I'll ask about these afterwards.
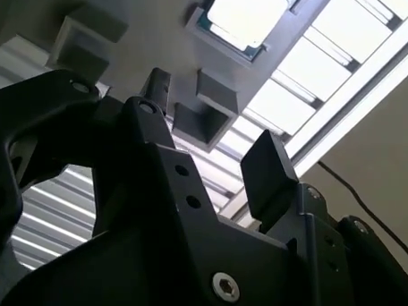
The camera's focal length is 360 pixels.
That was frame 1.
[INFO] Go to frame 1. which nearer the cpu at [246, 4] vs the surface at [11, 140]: The surface at [11, 140]
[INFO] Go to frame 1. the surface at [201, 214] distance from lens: 0.077 m
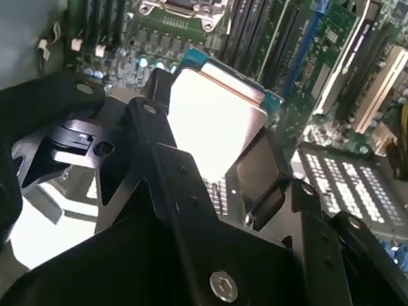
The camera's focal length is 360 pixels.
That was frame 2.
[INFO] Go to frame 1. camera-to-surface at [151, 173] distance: 0.084 m
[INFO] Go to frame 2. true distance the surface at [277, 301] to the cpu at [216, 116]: 0.080 m
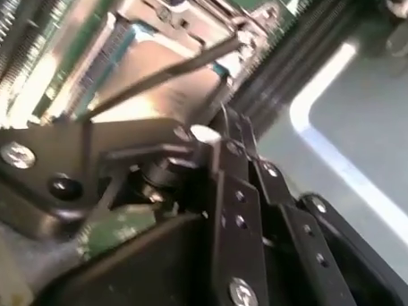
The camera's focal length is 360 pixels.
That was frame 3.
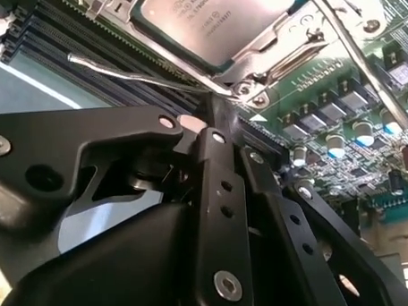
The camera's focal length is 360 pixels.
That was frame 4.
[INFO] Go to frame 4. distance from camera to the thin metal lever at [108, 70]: 0.157 m
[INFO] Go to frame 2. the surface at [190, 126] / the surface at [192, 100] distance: 0.012 m
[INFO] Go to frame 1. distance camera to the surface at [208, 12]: 0.224 m
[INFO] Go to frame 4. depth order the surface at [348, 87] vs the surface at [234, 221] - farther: The surface at [348, 87]
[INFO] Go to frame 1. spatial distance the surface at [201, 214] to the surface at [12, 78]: 0.259 m
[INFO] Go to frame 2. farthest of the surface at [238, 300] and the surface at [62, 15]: The surface at [62, 15]
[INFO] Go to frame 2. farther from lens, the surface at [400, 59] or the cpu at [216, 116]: The surface at [400, 59]
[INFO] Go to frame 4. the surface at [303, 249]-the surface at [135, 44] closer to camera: The surface at [303, 249]
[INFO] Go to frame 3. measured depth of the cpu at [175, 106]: 0.135 m
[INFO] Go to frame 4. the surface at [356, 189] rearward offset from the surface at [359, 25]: 0.088 m
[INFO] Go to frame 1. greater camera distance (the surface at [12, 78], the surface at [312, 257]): The surface at [12, 78]
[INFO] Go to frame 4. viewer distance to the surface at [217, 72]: 0.143 m
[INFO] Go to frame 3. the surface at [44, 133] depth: 0.081 m
